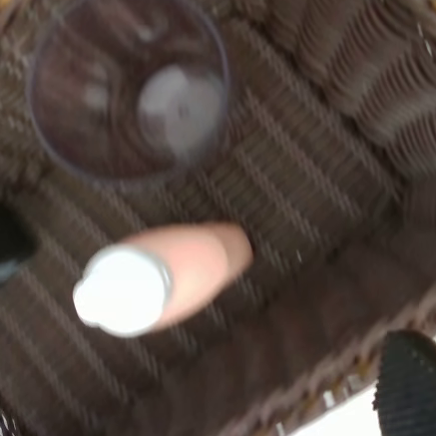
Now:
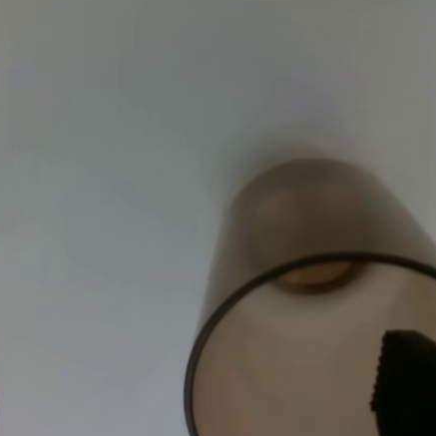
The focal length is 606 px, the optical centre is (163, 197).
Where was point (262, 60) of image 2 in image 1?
out of view
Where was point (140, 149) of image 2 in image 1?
out of view
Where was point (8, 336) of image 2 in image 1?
out of view
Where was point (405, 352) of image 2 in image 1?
on the gripper
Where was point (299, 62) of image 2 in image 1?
out of view
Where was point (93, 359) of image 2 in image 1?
out of view
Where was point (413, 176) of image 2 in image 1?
out of view
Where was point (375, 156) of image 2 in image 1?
out of view
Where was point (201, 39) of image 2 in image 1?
out of view
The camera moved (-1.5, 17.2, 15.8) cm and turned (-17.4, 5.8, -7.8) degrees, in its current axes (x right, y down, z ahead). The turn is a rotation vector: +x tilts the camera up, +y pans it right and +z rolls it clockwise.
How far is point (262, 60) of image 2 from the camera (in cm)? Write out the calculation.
Match in image 1: out of view, so can't triangulate
Estimated depth ≈ 20.7 cm
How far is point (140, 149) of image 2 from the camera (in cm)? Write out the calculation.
Match in image 1: out of view, so can't triangulate
Estimated depth ≈ 22.2 cm
